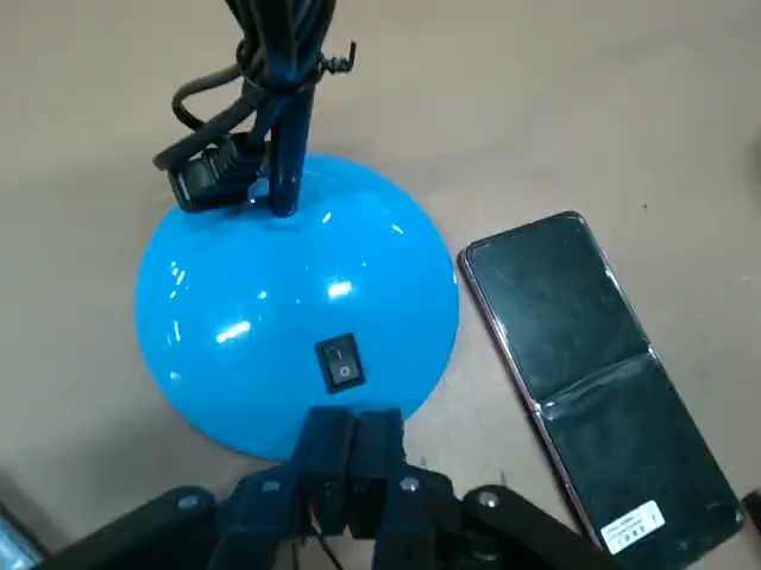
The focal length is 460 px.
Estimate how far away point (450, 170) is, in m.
0.24
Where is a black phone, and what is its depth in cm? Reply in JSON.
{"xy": [651, 495], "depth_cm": 20.6}
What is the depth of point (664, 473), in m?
0.21
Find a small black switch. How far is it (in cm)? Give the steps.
Position in the image: (337, 353)
Edge pixels: (334, 339), (347, 387)
Size in pixels = √((347 - 334)² + (387 - 339)²) = 50 px
True size ≈ 2.0 cm
Distance = focal length × true size / size in pixels = 460 × 2.0 / 50 = 18.4 cm
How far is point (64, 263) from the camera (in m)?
0.19
